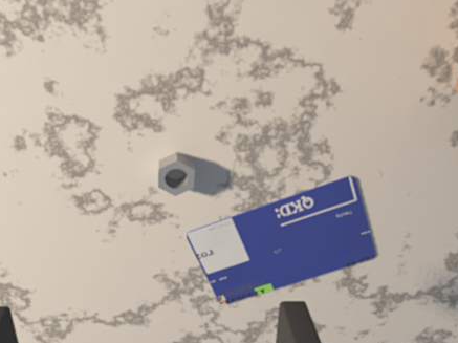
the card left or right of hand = right
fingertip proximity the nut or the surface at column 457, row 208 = nut
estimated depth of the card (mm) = 216
